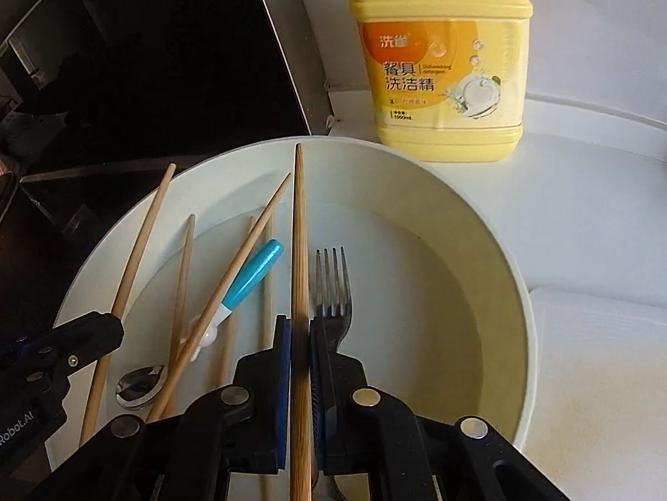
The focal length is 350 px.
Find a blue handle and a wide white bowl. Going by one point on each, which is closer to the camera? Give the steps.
Blue handle: at (262, 260), depth ≈ 22.1 cm
Wide white bowl: at (440, 334), depth ≈ 18.4 cm
Comparison: 18.4 < 22.1
Closer to the camera: wide white bowl
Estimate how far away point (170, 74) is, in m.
0.307
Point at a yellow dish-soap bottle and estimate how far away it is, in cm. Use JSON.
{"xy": [443, 27], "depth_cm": 18.6}
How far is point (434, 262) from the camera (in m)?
0.212
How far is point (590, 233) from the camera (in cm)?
20.4
